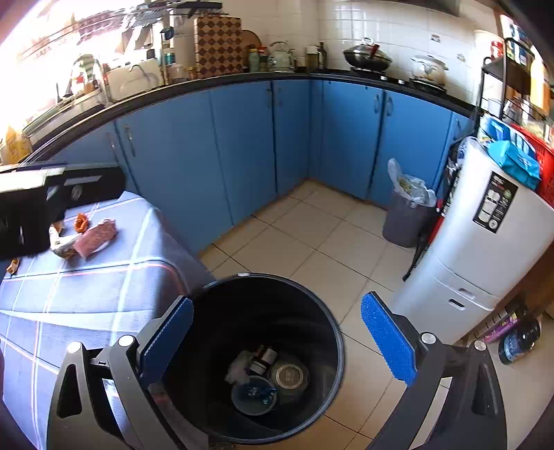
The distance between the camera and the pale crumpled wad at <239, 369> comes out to 34.4 centimeters.
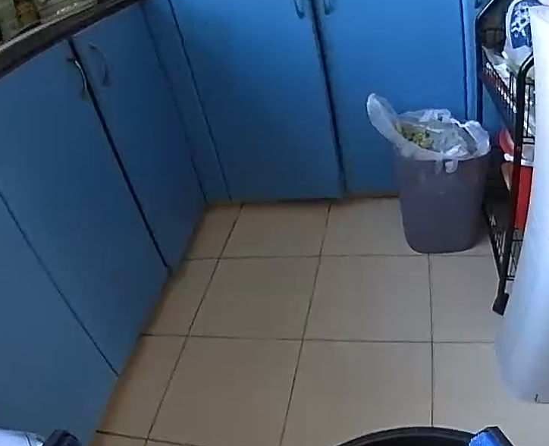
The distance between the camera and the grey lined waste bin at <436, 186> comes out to 105.7 centimeters.
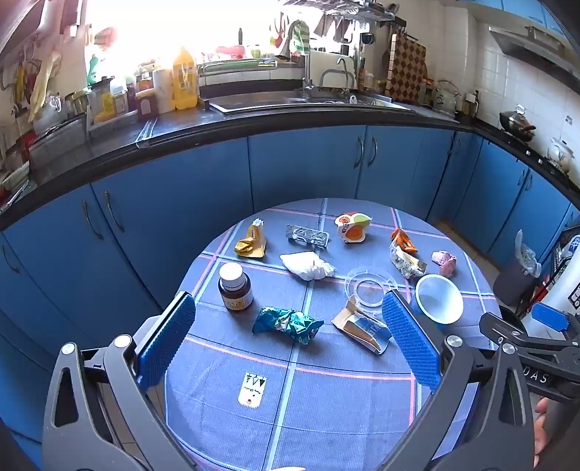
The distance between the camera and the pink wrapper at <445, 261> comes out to 34.1 centimeters.
